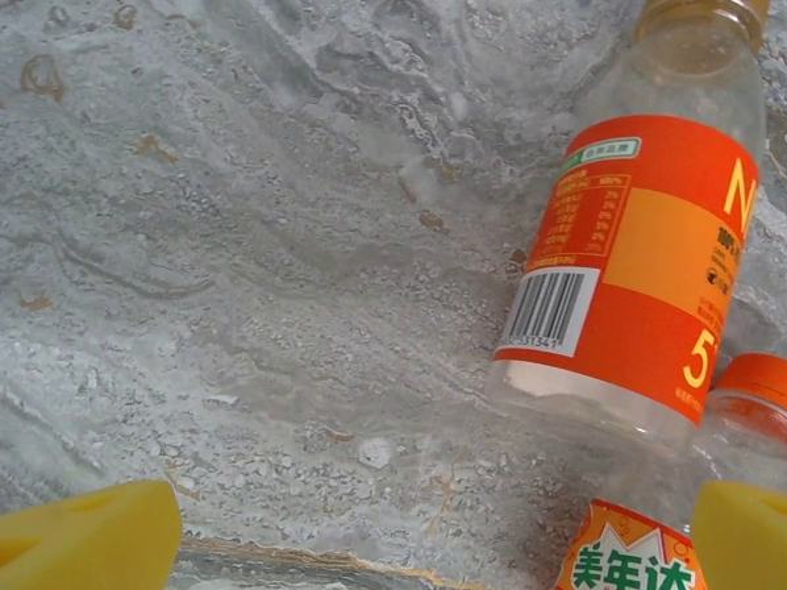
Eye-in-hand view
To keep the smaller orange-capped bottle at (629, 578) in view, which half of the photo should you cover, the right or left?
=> Left
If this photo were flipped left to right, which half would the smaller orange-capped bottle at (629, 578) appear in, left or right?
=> Left
